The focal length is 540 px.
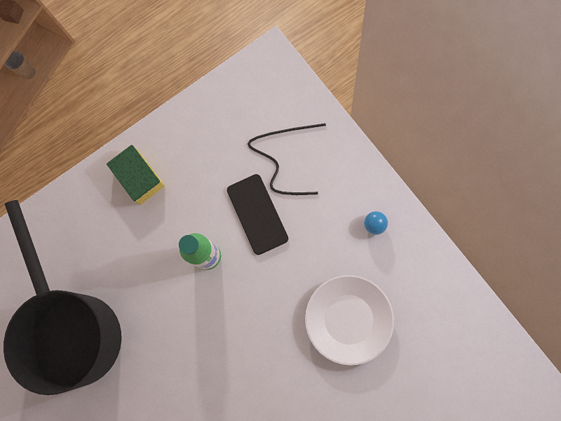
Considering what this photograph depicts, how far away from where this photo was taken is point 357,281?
95.6 cm

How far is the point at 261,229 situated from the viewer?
1.00 m

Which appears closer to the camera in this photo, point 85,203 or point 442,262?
point 442,262

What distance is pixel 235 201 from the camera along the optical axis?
1015mm

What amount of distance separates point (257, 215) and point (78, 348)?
15.99 inches

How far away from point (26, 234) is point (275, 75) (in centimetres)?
54.6

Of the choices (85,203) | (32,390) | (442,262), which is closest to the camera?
(32,390)

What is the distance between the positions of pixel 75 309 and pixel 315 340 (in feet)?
1.47

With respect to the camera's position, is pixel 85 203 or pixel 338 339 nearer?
pixel 338 339

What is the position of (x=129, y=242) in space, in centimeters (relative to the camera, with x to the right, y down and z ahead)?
(-28.6, 6.0, 102.3)

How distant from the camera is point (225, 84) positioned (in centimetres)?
107.5

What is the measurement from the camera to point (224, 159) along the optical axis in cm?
104.2

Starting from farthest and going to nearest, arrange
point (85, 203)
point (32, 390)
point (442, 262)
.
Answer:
point (85, 203) > point (442, 262) > point (32, 390)

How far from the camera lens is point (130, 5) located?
2173 mm

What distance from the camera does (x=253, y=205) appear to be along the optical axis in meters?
1.01

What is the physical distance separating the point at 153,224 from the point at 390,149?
3.369ft

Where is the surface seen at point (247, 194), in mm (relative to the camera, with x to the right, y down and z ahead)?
(-61, -30, 1016)

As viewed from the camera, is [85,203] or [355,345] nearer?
[355,345]

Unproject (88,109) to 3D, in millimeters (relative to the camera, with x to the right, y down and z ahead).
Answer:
(-743, -390, 2092)

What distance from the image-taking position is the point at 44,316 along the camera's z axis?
1001 millimetres

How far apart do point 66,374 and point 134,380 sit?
126 mm

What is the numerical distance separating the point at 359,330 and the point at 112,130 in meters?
1.46

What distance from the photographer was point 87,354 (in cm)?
98.1
